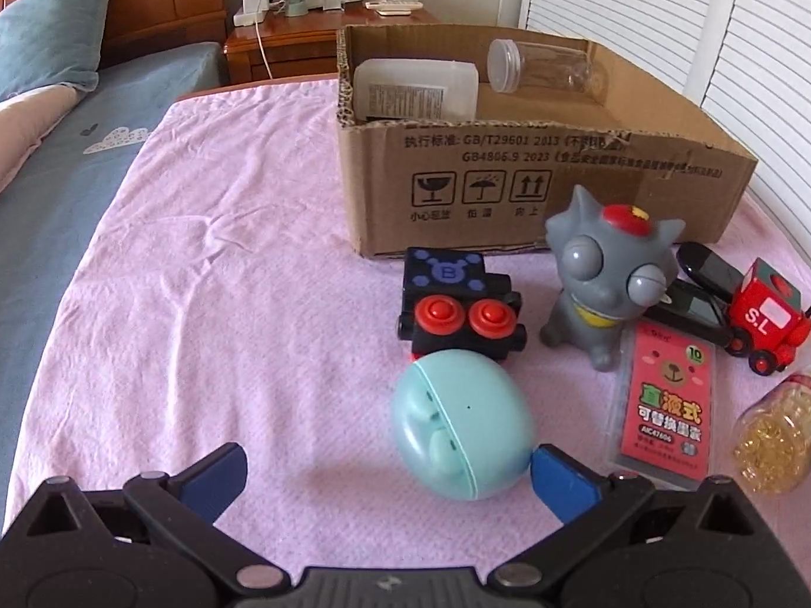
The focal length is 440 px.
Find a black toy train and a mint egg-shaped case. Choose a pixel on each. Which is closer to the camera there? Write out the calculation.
Black toy train: pixel (456, 311), depth ~ 16.9 cm
Mint egg-shaped case: pixel (462, 425), depth ~ 14.1 cm
Comparison: 14.1 < 16.9
Closer: mint egg-shaped case
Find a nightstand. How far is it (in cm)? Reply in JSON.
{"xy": [323, 25], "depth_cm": 73.7}
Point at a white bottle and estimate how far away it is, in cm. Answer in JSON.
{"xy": [414, 89], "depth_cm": 25.1}
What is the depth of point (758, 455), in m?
0.14
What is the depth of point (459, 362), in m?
0.16
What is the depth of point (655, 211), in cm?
20.8
